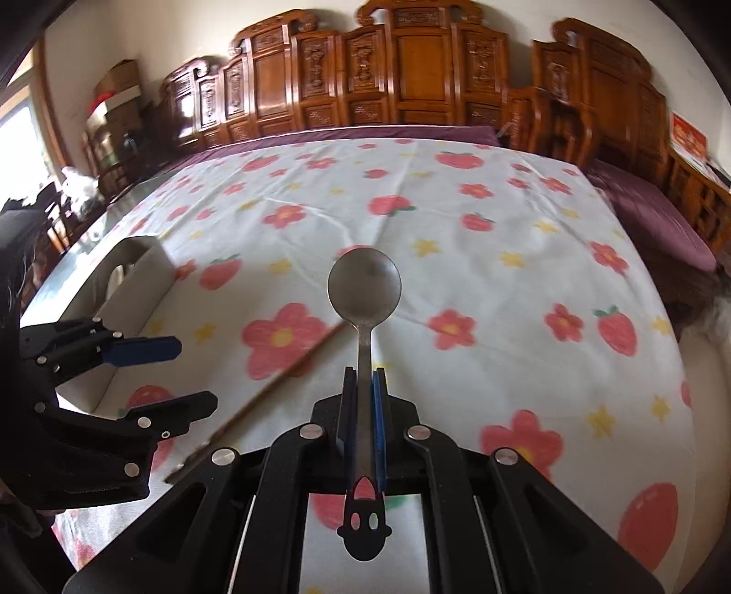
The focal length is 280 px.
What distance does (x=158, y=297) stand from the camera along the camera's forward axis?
24.6cm

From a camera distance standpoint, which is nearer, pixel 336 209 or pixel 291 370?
pixel 291 370

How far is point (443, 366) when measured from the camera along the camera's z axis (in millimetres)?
172

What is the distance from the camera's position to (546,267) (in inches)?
8.57

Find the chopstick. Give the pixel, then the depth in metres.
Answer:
(276, 379), 0.180 metres

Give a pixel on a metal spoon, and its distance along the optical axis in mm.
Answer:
(364, 285), 157 mm

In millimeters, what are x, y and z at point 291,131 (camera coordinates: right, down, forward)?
(-343, -835, 1112)

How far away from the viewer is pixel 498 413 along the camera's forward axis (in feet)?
0.480

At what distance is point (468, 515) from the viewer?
1.86 inches

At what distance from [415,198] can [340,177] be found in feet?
0.416

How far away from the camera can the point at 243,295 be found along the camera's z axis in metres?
0.237

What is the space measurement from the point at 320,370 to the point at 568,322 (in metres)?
0.190

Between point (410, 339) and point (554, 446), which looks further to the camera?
point (410, 339)

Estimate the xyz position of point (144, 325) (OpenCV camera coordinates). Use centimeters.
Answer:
(-23.1, 1.8, 23.1)

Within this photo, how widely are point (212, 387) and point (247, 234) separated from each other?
0.194 metres

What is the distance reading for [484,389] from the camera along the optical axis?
15.8 centimetres

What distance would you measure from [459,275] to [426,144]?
361mm

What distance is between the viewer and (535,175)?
0.346 m

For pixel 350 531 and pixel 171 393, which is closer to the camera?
pixel 350 531
